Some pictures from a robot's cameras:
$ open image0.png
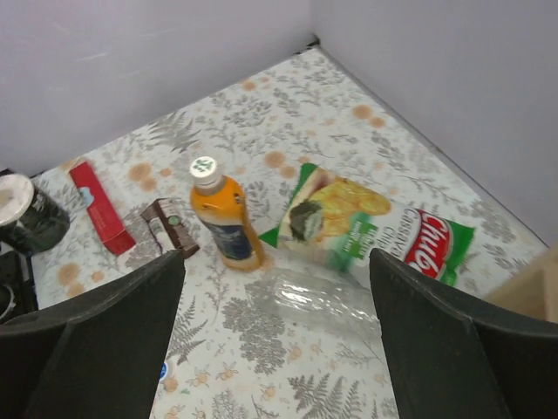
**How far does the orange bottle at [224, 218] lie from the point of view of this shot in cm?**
39.2 cm

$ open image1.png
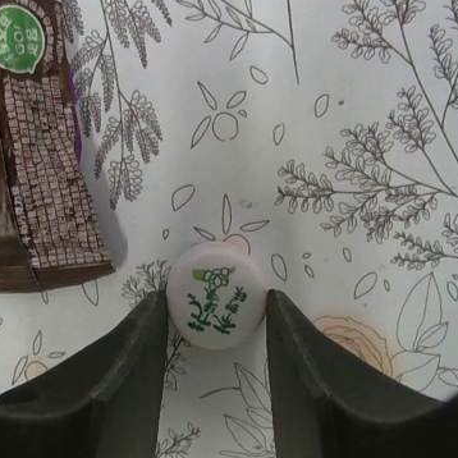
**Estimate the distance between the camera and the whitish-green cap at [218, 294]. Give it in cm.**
14.3 cm

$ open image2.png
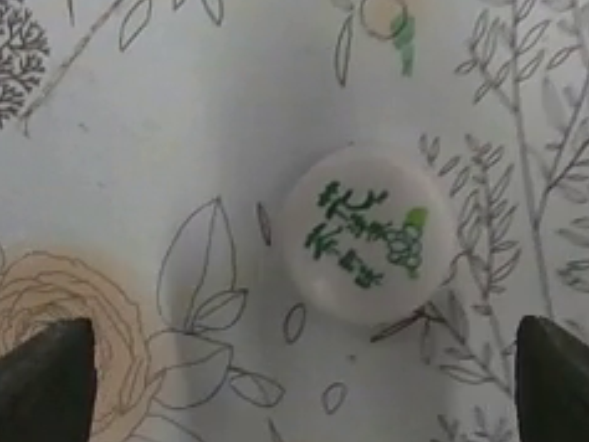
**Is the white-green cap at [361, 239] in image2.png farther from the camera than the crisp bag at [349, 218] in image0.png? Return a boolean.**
false

